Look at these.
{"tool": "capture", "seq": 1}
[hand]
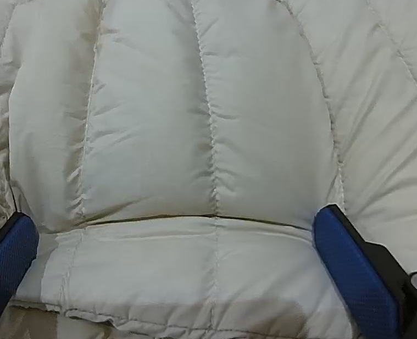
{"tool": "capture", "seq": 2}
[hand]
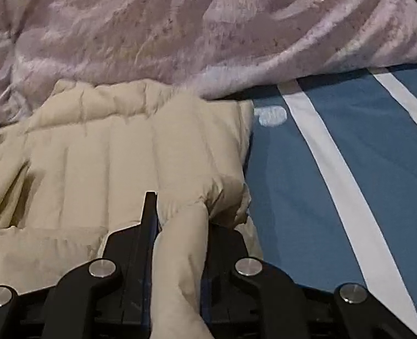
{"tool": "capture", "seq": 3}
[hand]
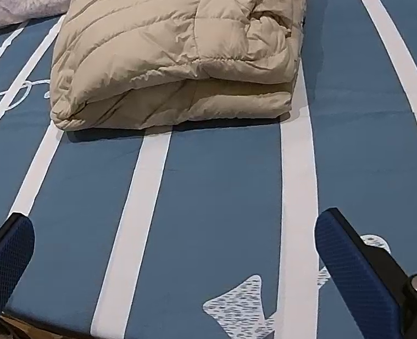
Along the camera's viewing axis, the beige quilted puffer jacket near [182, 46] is 0.278 metres out.
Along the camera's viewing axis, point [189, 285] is 0.234 metres out.
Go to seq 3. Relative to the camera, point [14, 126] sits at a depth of 0.384 metres.
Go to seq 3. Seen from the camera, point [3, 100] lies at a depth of 0.427 metres.
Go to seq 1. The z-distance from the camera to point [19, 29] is 0.122 metres.
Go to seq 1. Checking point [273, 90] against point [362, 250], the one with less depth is point [362, 250].
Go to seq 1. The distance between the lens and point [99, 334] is 0.086 metres.
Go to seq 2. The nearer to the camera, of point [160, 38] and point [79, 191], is point [79, 191].
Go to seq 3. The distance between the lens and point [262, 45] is 0.276 metres.
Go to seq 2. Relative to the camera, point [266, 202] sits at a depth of 0.278 metres.
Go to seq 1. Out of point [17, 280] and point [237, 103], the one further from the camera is point [237, 103].
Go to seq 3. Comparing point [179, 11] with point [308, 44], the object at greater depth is point [308, 44].
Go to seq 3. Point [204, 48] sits 0.272 metres from the camera.
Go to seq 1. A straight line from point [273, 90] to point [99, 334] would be 0.101 metres long.
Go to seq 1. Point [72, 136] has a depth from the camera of 0.108 metres.
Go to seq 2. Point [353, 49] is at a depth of 0.355 metres.
